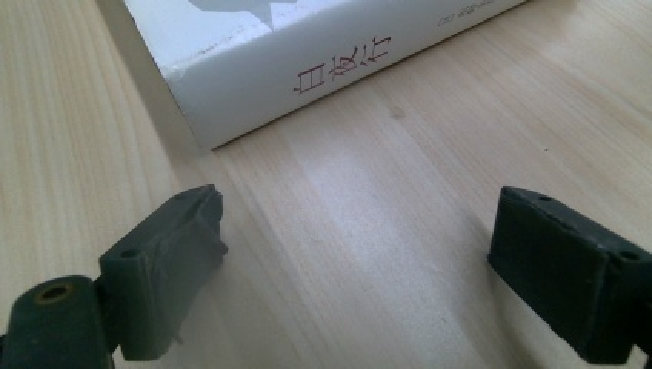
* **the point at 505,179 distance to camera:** 0.11 m.
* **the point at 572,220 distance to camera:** 0.07 m.
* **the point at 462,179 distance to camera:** 0.11 m.
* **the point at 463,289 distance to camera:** 0.10 m.
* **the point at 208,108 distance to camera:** 0.10 m.
